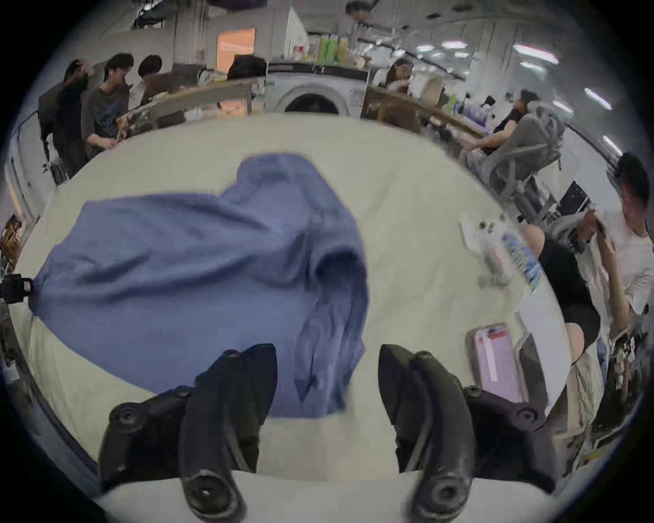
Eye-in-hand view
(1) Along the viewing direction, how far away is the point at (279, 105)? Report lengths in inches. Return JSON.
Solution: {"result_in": 34.9}
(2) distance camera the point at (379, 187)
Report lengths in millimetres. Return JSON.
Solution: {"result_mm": 338}
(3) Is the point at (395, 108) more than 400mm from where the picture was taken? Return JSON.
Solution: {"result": true}
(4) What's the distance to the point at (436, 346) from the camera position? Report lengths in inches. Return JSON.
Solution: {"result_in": 6.9}
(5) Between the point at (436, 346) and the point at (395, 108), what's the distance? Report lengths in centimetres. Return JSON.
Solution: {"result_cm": 130.0}
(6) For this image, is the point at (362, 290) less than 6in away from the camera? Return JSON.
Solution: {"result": false}
